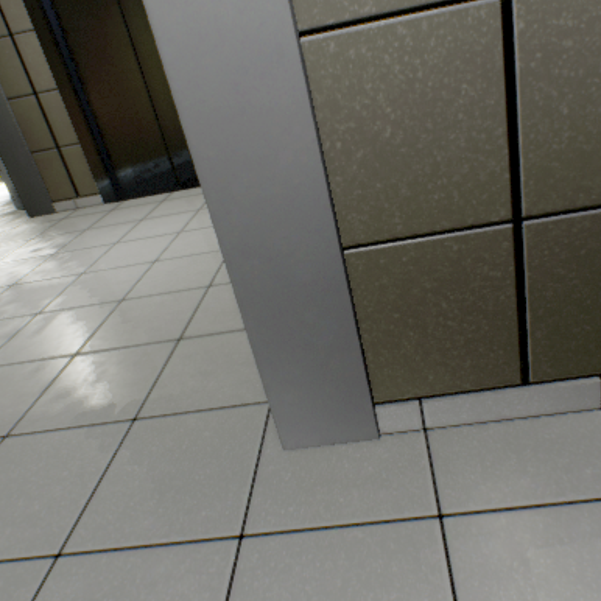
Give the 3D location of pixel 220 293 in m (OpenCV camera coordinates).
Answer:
(-0.41, -0.05, 2.62)

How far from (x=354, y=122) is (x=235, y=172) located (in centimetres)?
29

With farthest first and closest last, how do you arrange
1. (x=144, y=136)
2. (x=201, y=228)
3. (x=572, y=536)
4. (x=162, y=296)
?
(x=144, y=136)
(x=201, y=228)
(x=162, y=296)
(x=572, y=536)

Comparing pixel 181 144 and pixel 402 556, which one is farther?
pixel 181 144

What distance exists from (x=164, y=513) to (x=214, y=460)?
0.64ft

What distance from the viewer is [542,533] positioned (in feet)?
3.74

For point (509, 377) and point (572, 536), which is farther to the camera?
point (509, 377)

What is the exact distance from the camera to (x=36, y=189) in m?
5.00

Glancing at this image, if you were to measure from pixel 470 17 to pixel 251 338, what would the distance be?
0.93m

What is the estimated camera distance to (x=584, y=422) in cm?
136

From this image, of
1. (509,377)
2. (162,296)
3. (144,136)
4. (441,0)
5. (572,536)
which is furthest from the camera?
(144,136)

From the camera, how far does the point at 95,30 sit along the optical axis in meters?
4.34

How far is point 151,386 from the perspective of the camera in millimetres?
2020

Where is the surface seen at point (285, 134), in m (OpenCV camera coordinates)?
(-0.03, -0.37, 1.08)

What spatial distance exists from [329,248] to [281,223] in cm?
13

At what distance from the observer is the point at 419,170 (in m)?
1.12

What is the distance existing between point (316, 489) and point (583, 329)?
2.73 feet

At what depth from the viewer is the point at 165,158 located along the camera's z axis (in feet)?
15.9

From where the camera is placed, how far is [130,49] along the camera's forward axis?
4.39 metres

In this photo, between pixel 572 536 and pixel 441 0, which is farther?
pixel 572 536

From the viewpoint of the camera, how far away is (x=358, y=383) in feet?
4.61

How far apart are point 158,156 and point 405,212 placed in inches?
166

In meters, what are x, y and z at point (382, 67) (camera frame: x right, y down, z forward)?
(0.18, -0.50, 1.02)
